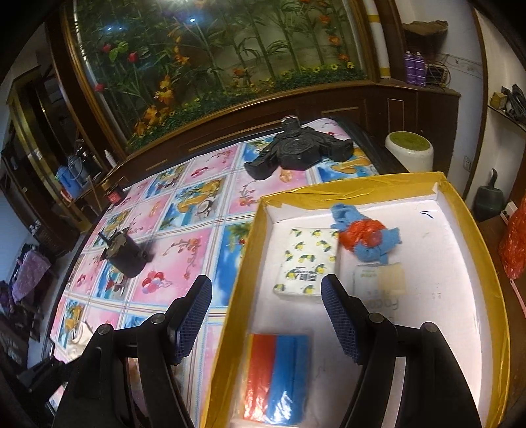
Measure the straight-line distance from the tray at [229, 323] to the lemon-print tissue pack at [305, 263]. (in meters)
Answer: 0.084 meters.
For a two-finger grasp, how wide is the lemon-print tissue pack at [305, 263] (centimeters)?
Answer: 4.9 centimeters.
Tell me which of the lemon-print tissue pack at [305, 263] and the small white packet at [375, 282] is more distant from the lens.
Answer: The lemon-print tissue pack.
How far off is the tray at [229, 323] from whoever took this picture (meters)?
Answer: 0.153 meters.
